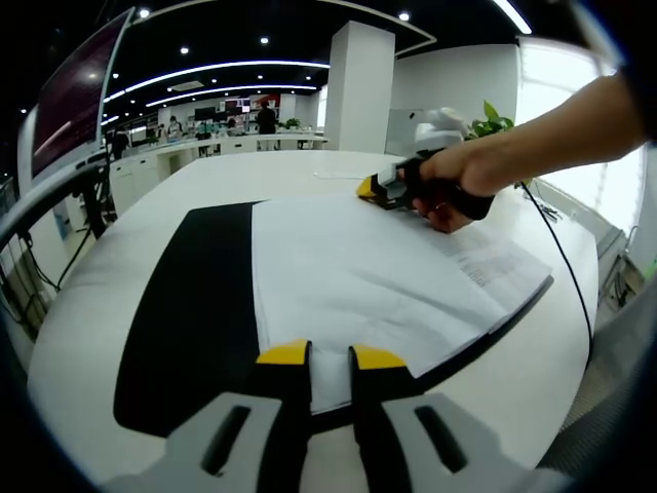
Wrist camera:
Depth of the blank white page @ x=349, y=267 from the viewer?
18.8 centimeters.
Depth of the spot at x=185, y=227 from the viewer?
24.4 centimeters.
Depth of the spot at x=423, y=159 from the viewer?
23.8 centimeters.
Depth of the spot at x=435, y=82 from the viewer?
232.0 centimeters.
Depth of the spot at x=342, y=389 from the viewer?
9.6 centimeters.
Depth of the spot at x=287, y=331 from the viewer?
12.9 centimeters.
